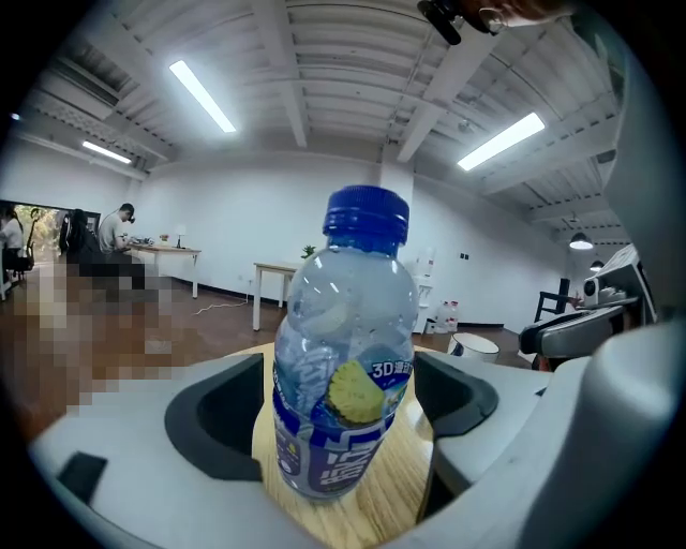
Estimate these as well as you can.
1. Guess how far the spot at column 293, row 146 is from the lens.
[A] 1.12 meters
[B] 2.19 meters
[B] 2.19 meters
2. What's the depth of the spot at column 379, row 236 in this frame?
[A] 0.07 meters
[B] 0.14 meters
[A] 0.07 meters
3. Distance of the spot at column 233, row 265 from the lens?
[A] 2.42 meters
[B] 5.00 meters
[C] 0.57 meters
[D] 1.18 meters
[A] 2.42 meters
